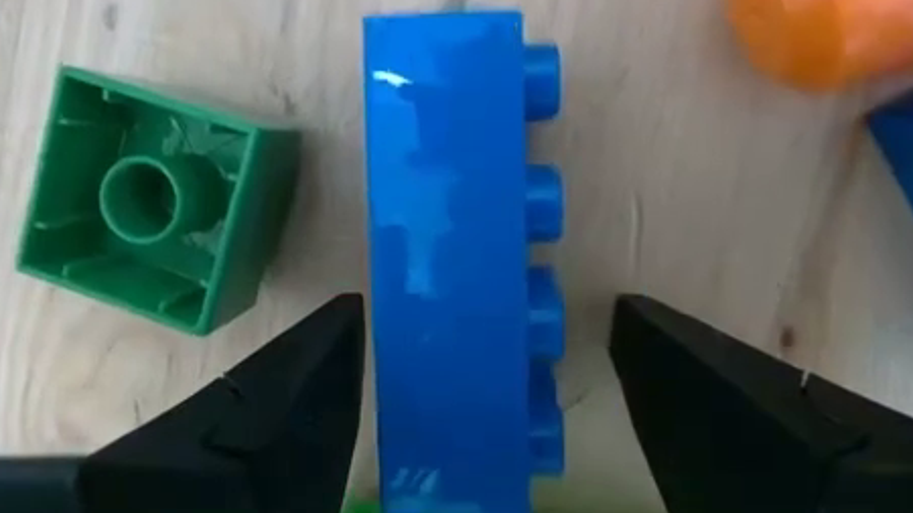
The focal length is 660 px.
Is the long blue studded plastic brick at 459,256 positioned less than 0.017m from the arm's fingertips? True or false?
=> false
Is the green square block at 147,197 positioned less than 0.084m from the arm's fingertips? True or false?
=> true
